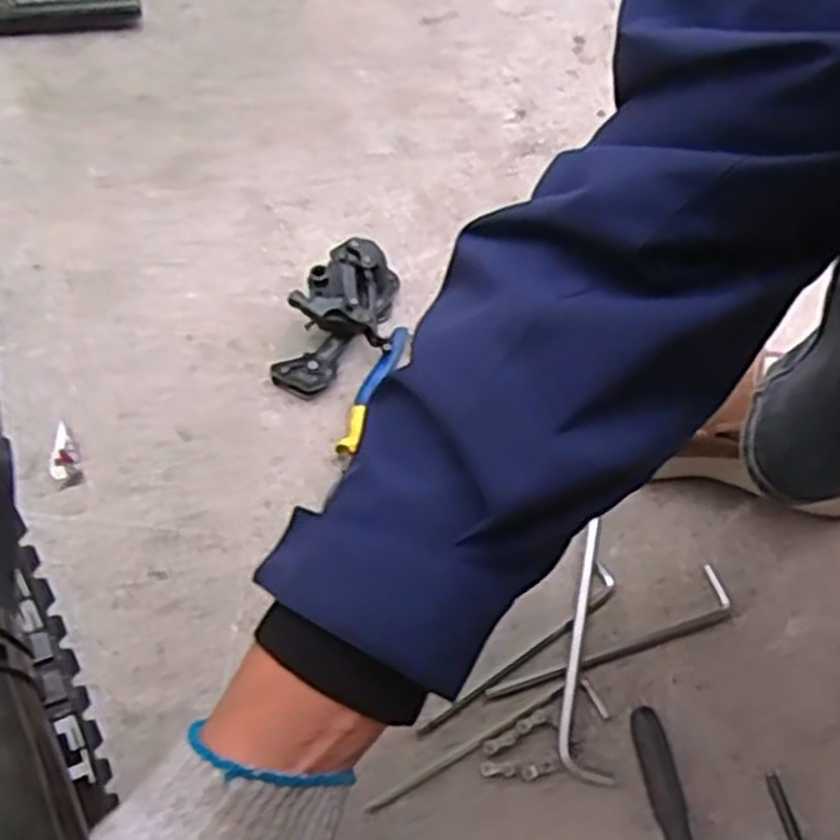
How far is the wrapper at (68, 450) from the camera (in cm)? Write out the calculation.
Edge pixels: (60, 421), (70, 487)
Actual size ≈ 4.9 cm
Size in the image = sqrt((70 - 60)^2 + (487 - 421)^2) = 67 px
Focal length ≈ 880 px
Distance = focal length * actual size / size in the image = 880 * 4.9 / 67 = 64.4 cm
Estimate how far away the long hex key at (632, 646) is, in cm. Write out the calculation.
Edge pixels: (489, 700), (715, 570)
Actual size ≈ 17.7 cm
Size in the image = sqrt((715 - 489)^2 + (700 - 570)^2) = 261 px
Distance = focal length * actual size / size in the image = 880 * 17.7 / 261 = 59.7 cm
